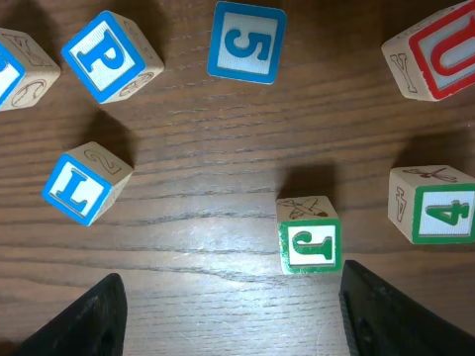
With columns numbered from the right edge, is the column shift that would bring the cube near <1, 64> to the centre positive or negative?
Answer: Negative
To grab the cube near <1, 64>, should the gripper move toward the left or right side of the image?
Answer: Left
